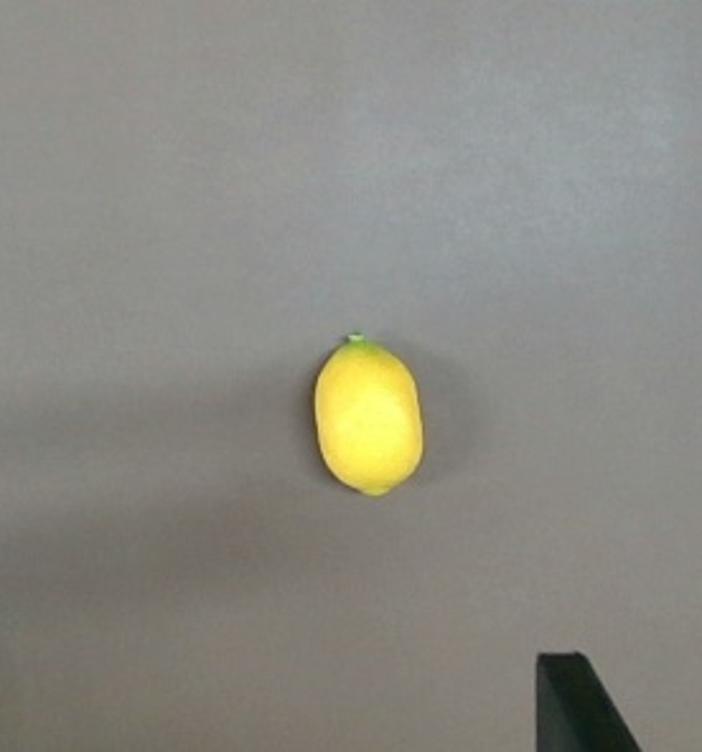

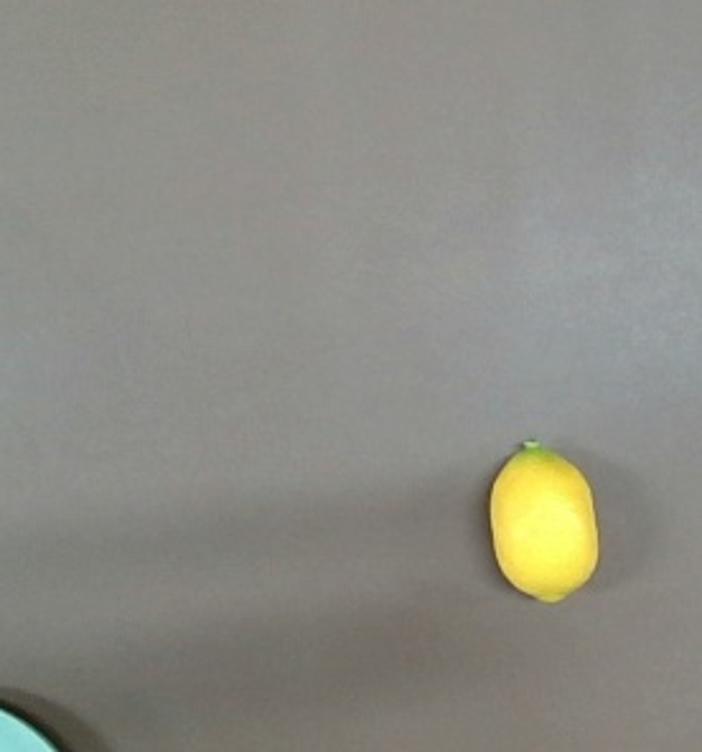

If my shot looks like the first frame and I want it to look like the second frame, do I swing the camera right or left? left
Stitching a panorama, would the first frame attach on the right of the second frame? yes
